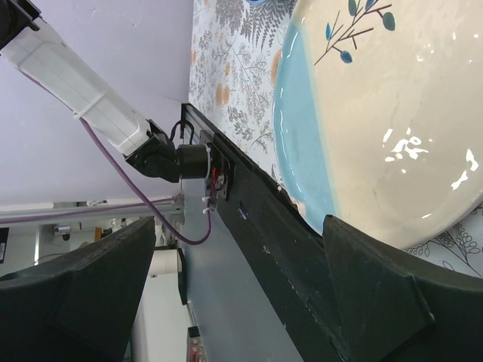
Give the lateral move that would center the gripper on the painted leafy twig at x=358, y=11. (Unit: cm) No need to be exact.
8 cm right
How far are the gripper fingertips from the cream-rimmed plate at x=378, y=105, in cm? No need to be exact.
11 cm
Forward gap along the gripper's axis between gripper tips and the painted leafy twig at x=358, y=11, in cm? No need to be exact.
13 cm
